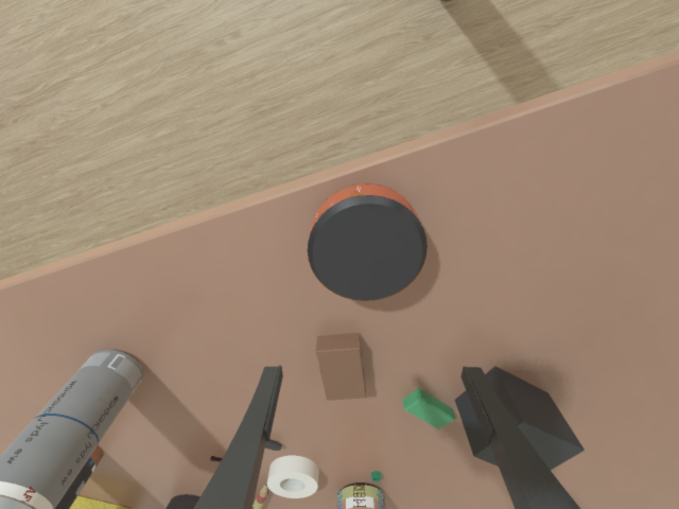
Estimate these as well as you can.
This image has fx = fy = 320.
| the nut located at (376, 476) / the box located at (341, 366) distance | 0.221 m. |
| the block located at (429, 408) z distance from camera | 0.335 m. |
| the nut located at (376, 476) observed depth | 0.415 m. |
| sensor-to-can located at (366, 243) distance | 0.221 m. |
